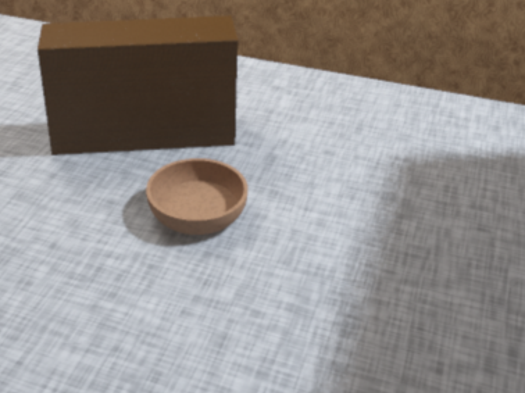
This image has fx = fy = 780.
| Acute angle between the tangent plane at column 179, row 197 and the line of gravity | 90° |
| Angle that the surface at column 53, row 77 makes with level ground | 90° |
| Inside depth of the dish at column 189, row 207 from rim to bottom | 2.0 cm |
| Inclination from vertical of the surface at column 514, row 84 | 0° |
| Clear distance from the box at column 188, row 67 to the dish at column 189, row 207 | 5.6 cm |
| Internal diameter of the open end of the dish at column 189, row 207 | 8.6 cm |
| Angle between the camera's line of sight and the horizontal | 38° |
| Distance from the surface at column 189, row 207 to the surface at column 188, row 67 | 13.8 cm |
